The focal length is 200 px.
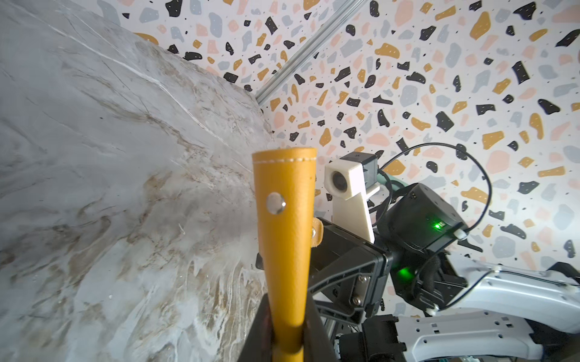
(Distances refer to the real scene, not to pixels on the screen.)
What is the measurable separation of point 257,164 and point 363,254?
15.6 centimetres

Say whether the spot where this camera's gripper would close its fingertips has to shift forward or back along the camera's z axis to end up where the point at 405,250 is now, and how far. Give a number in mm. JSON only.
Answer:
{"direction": "forward", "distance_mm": 152}

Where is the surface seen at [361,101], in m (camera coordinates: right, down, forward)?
(0.255, -0.283, 0.692)

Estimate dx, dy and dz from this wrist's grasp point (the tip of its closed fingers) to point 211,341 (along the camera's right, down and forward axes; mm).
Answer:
(-97, 135, 175)

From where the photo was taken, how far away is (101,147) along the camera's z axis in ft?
0.88

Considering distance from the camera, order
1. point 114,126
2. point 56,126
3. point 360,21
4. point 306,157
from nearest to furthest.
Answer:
point 306,157 < point 56,126 < point 114,126 < point 360,21

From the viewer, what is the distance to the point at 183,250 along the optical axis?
0.29 m

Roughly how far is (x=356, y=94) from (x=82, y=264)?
0.76m

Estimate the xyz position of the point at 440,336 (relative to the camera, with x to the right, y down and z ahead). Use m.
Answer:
(0.278, 0.244, 0.366)

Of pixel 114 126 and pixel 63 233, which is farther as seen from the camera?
pixel 114 126

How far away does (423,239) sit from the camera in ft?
0.75

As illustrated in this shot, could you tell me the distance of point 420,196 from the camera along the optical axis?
0.23m

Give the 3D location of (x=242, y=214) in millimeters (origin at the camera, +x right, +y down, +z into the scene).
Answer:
(-92, 47, 429)

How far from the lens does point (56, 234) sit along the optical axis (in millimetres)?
200

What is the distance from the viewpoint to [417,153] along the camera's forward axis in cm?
64.8

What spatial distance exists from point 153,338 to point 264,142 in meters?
0.54

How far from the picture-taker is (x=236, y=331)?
30.3cm

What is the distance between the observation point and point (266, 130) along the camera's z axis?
72.6 centimetres

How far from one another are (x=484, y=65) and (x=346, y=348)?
0.78 m

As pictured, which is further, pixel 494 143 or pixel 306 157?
pixel 494 143

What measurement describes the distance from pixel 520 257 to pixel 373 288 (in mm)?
691

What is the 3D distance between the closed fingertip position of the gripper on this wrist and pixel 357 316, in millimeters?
130

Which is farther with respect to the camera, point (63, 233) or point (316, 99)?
point (316, 99)

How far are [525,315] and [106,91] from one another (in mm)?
669

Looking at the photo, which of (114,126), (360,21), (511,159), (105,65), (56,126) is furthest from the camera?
(360,21)

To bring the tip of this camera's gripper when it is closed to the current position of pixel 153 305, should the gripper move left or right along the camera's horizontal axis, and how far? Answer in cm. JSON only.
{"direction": "left", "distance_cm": 15.2}

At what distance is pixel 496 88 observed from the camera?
1.837 feet
